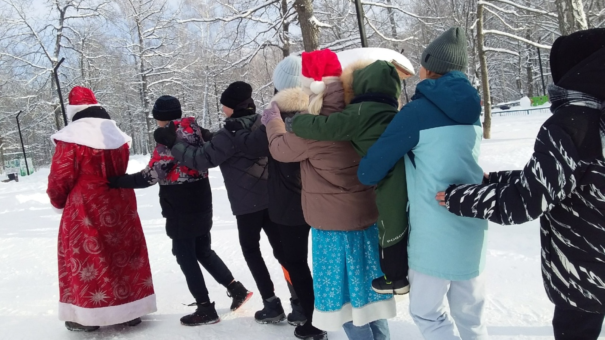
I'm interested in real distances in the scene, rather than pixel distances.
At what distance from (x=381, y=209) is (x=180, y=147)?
5.23ft

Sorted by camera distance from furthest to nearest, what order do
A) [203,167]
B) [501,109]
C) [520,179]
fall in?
[501,109], [203,167], [520,179]

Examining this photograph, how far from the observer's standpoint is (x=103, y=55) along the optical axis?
2186 centimetres

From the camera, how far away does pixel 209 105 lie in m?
33.5

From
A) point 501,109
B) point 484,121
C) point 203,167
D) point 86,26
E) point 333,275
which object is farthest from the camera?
point 501,109

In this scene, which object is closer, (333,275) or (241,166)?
(333,275)

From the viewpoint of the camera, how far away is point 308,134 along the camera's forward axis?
7.37ft

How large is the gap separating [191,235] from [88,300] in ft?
2.88

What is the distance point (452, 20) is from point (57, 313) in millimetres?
21016

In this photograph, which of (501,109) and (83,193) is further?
(501,109)

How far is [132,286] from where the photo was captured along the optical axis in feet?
10.9

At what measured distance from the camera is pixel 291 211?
2670 millimetres

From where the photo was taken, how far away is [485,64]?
12578mm

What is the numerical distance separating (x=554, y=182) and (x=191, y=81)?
28.9 m

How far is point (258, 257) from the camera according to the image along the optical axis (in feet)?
10.4

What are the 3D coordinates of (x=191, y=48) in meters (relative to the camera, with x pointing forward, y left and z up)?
(27.03, 7.04, 7.74)

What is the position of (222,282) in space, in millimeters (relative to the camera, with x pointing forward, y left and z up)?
(3416, 641, -899)

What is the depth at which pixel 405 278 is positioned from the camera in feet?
6.77

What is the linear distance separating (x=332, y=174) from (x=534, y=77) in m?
39.2

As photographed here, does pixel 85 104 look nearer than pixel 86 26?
Yes

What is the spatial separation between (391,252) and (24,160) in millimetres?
22090

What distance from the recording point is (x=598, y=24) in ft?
51.9

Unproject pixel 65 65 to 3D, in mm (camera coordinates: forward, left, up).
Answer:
(22062, 12248, 5394)
